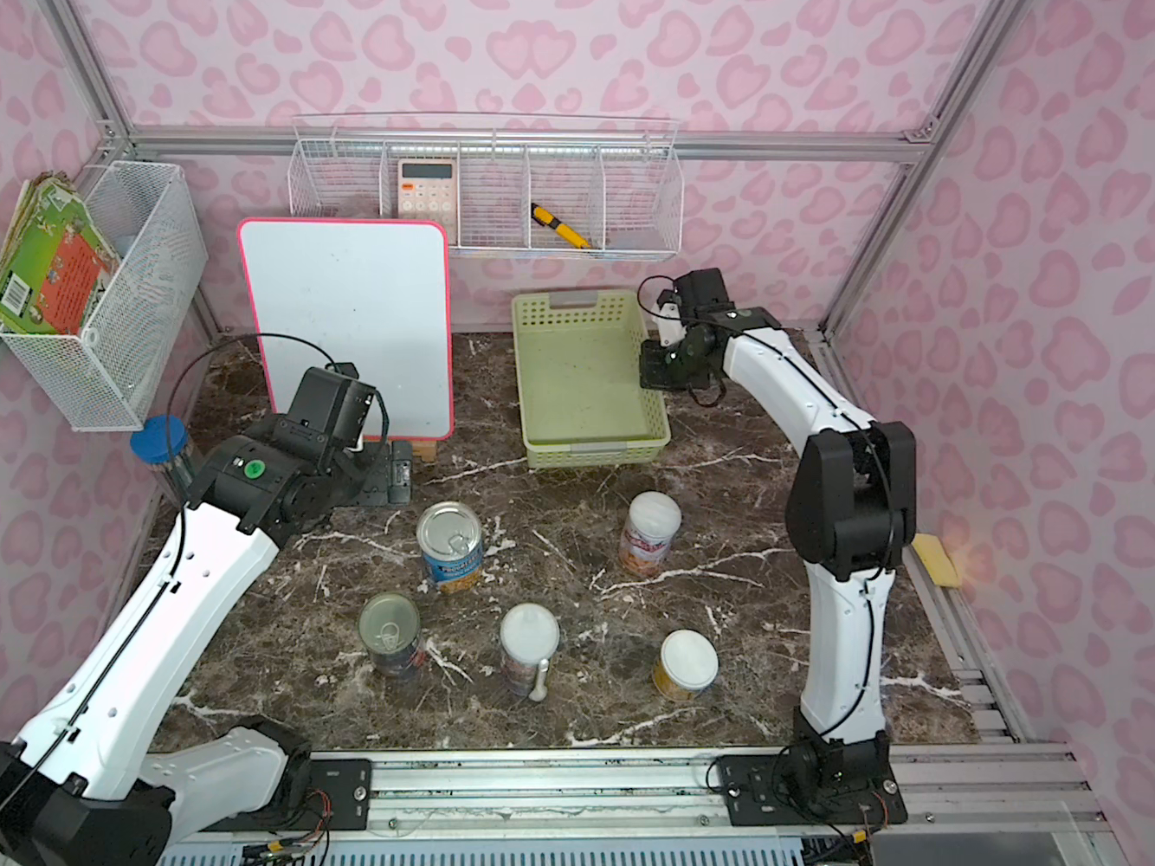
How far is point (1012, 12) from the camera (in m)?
0.814
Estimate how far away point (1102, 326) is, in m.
0.748
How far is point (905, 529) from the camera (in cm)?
58.5
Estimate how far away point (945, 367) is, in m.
0.989
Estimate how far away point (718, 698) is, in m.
0.818
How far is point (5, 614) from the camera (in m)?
0.757
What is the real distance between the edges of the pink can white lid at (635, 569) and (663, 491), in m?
0.121
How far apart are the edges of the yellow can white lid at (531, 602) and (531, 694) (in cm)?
12.3
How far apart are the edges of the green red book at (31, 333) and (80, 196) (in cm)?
17.4
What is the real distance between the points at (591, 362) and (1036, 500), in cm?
62.2
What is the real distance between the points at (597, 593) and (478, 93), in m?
0.733
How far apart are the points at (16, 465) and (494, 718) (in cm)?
65.8
